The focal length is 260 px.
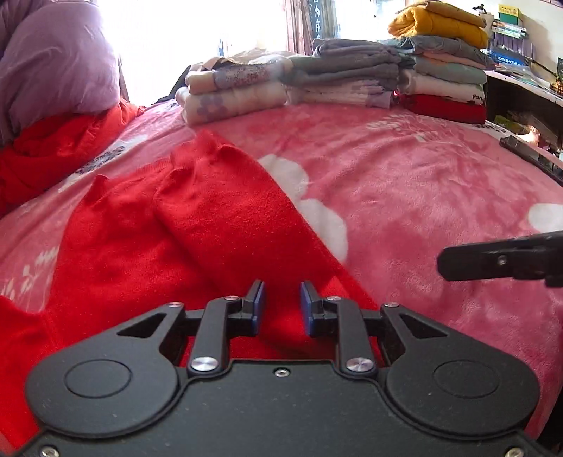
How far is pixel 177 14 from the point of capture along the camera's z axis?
220.1cm

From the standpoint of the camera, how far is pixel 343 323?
8.0cm

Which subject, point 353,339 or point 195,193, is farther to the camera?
point 195,193

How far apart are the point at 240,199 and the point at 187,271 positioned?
0.08 m

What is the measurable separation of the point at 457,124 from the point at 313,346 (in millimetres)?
511

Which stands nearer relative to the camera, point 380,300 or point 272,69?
point 380,300

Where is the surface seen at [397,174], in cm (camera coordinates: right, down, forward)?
(12.8, -5.8, 26.9)

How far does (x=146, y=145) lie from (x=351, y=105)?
1.338 ft

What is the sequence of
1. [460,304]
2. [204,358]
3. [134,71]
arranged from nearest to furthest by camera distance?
[204,358] → [460,304] → [134,71]

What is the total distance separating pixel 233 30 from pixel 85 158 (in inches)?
127.77

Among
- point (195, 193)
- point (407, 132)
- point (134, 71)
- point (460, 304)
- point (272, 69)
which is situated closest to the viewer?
point (460, 304)

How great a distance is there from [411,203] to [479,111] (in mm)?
418

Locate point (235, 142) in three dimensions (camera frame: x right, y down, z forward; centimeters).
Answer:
(-6.9, -12.3, 36.5)

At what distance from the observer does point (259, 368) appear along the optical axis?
0.06 metres

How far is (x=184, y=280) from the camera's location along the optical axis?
16.5cm

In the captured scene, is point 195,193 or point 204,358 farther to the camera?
point 195,193

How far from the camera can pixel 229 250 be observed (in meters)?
0.17

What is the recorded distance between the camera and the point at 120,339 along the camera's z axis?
63 millimetres

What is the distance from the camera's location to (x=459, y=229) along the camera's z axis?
0.20 meters

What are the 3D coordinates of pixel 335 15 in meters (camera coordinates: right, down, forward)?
(0.408, -1.624, 1.499)

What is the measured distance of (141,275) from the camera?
0.17 m

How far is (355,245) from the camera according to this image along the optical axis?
19.6cm
